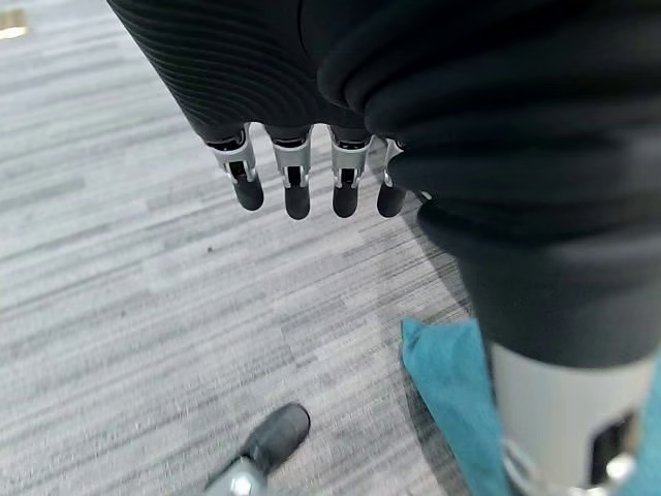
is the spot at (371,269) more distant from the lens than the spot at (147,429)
Yes

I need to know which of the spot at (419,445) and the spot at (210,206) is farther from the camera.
The spot at (210,206)

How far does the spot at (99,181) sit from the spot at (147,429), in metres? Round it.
Roughly 0.51 m

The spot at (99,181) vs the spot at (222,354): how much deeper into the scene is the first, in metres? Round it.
Roughly 0.13 m

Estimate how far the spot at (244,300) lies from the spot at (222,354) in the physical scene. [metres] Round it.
Roughly 0.10 m

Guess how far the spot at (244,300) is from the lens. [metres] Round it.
Roughly 0.60 m

